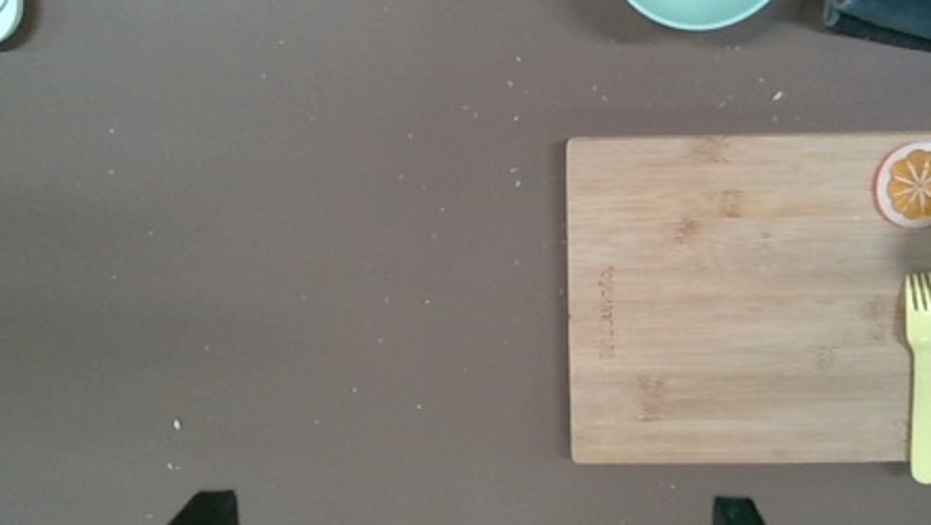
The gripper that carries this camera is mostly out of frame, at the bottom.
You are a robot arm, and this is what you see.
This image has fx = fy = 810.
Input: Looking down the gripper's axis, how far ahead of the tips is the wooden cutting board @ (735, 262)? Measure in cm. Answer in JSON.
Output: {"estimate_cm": 38.3}
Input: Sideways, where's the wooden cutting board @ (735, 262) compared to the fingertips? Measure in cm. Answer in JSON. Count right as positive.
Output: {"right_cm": 15.0}
